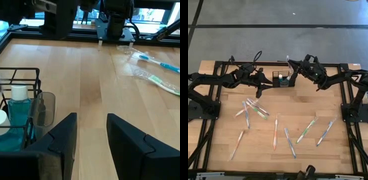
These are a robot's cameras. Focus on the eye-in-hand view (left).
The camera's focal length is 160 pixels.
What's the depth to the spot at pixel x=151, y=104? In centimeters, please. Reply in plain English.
The estimated depth of the spot at pixel x=151, y=104 from the camera is 36.5 cm.
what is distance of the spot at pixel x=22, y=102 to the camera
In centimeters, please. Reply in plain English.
Seen from the camera, the spot at pixel x=22, y=102 lies at a depth of 22.0 cm.
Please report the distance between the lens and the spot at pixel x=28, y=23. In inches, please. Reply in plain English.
In this image, the depth of the spot at pixel x=28, y=23 is roughly 24.2 in.
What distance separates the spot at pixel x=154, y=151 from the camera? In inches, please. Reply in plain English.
Along the camera's viewing axis, the spot at pixel x=154, y=151 is 2.4 in out.
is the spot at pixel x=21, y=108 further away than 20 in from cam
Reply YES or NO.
NO.
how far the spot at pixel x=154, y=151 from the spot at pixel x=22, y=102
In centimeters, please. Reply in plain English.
distance from the spot at pixel x=154, y=151 to the spot at pixel x=22, y=102 is roughly 19.8 cm
